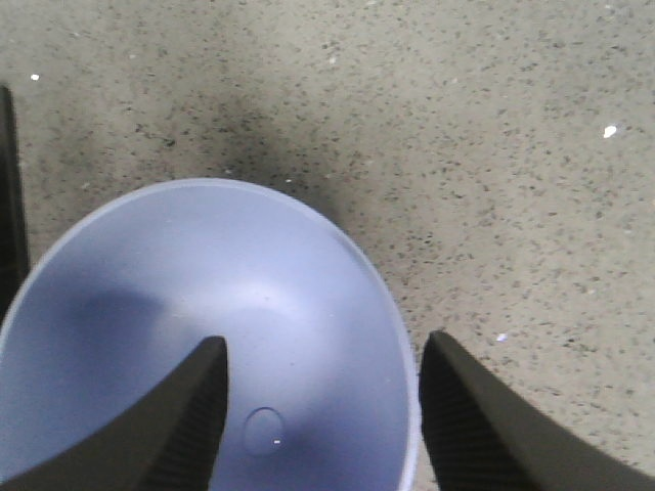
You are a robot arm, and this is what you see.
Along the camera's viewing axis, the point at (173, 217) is 19.1 cm out.
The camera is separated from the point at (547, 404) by 21.5 cm.
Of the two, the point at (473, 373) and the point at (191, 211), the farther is the point at (191, 211).
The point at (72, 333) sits 20.2 cm from the camera.
